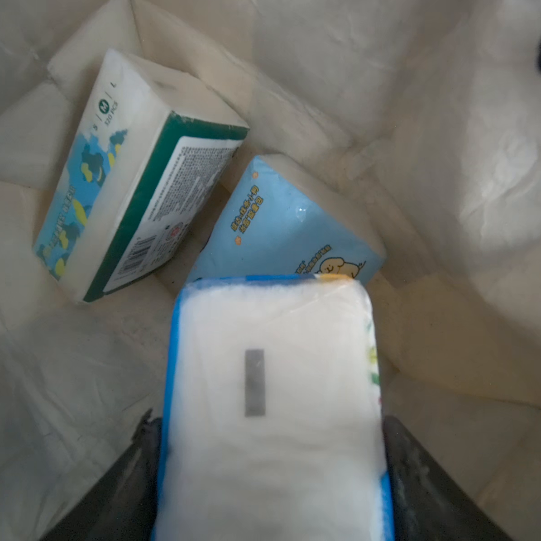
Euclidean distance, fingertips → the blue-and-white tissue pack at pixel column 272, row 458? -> 0.7 inches
